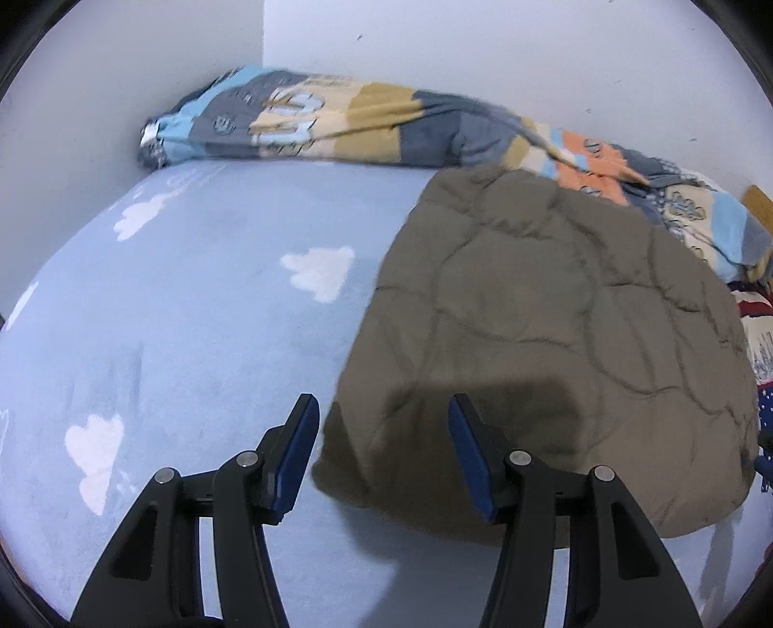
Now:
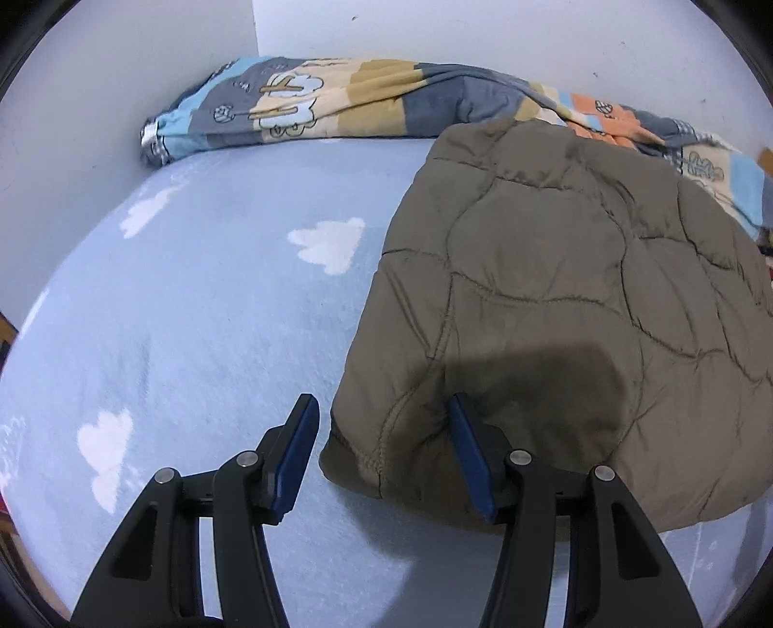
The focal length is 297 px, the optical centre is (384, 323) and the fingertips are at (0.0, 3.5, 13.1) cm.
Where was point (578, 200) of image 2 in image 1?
[554, 250]
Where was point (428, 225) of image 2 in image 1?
[417, 266]
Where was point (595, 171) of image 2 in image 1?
[574, 222]
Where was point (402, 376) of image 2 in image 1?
[386, 401]
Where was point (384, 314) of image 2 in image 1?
[373, 344]
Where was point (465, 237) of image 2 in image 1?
[450, 280]
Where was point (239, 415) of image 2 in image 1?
[232, 430]
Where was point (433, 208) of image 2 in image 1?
[423, 250]
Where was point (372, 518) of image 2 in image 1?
[355, 528]
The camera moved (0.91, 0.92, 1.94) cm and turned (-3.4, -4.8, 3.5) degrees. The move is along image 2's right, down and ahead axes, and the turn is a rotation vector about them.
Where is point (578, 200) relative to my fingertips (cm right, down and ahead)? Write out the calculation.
In image 1: (554, 250)
Lens distortion: too large to triangulate
Depth: about 14.2 cm
Right of the camera: about 11.9 cm
Down from the camera: about -7.5 cm
Offset = (right, down, depth) - fingertips = (11.9, -7.5, 14.2) - (0.0, 3.5, 13.1) = (11.9, -11.0, 1.1) cm
Would closing now pinch that exact spot? no
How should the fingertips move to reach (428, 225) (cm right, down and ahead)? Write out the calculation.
In image 1: (417, 266)
Lens distortion: too large to triangulate
Depth: about 15.6 cm
Right of the camera: about 2.4 cm
Down from the camera: about -5.3 cm
Offset = (right, down, depth) - fingertips = (2.4, -5.3, 15.6) - (0.0, 3.5, 13.1) = (2.4, -8.8, 2.5) cm
Would closing now pinch that exact spot? no
